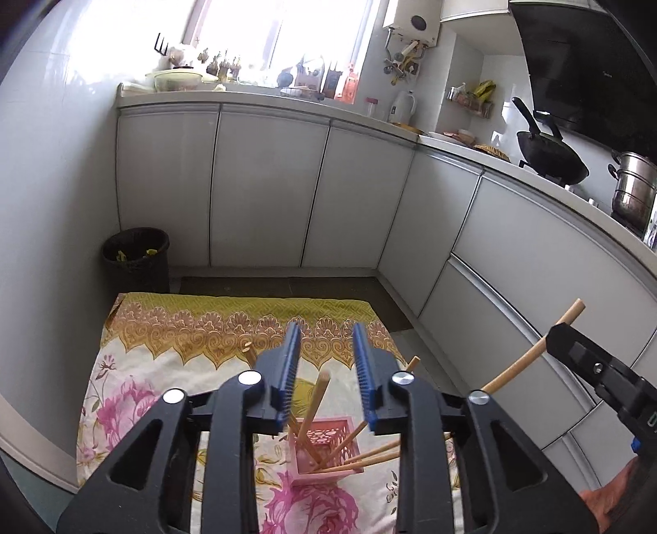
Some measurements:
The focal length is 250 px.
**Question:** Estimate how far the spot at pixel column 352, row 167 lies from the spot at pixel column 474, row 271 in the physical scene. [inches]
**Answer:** About 23.8in apart.

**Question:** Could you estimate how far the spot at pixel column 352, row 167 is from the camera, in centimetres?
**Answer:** That's 95.4cm.

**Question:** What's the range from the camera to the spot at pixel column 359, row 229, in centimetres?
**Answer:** About 113.1cm from the camera.

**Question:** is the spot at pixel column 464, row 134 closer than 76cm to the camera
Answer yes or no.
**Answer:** No.

